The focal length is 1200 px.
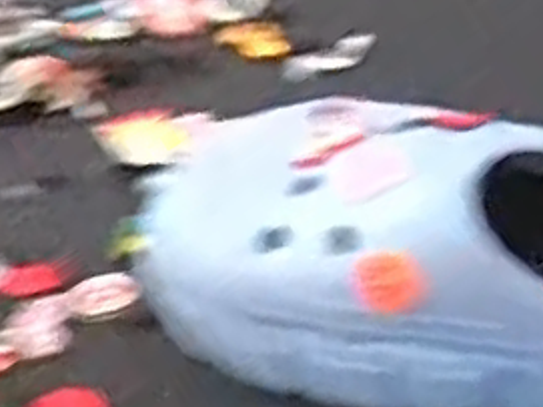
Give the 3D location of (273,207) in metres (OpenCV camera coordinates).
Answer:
(0.001, 0.001, 0.421)

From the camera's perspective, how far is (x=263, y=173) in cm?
43.2

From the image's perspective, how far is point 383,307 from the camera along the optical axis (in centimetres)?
39.7

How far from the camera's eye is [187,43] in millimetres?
641

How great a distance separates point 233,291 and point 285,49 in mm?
242

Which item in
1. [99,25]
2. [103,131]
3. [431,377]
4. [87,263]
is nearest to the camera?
[431,377]

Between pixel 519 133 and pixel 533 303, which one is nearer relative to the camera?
pixel 533 303

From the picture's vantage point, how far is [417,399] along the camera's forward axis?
1.397 feet

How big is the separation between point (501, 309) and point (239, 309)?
0.314 feet

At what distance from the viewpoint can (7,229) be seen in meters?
0.549

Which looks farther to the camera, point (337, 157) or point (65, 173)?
point (65, 173)

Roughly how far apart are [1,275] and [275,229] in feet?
0.525

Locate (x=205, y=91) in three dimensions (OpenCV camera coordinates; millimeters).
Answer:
(-33, -57, 624)

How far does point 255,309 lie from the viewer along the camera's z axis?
0.422 metres

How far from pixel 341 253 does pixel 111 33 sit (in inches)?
11.43

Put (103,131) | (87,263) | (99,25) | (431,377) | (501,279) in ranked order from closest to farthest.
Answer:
(501,279)
(431,377)
(87,263)
(103,131)
(99,25)

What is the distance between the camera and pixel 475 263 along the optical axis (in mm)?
375

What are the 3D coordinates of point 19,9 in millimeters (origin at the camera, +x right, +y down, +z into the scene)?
(-134, -103, 660)

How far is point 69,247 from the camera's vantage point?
537 millimetres

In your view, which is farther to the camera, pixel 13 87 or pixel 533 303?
pixel 13 87

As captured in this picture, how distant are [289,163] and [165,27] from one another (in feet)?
0.788

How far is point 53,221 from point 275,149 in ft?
0.495

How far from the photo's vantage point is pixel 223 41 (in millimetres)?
642
